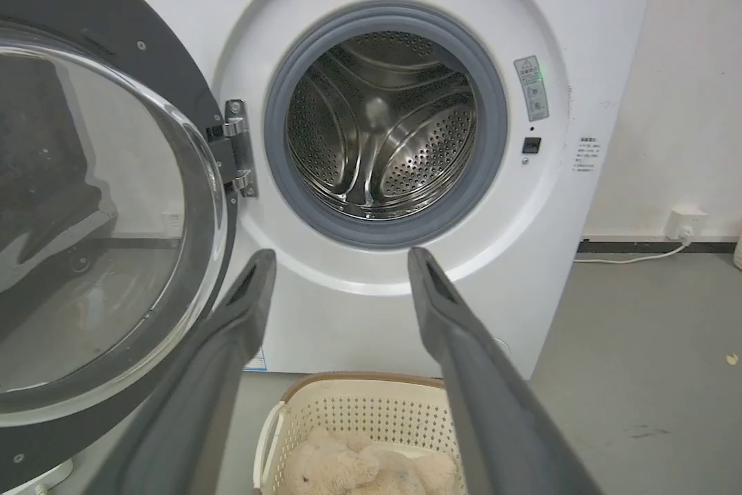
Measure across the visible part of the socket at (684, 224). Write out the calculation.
True span ≈ 10.8 cm
Endpoints: (678, 239), (693, 206)
Span in pixels = √((693 - 678)² + (239 - 206)²) = 36 px
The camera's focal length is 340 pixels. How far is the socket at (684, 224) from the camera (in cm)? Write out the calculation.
Distance = focal length × true span / span in pixels = 340 × 10.8 / 36 = 102.0 cm
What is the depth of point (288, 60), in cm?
43.0
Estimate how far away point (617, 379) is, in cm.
66.4
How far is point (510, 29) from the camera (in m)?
0.394
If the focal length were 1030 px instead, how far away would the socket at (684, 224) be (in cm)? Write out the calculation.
Distance = focal length × true span / span in pixels = 1030 × 10.8 / 36 = 309.0 cm
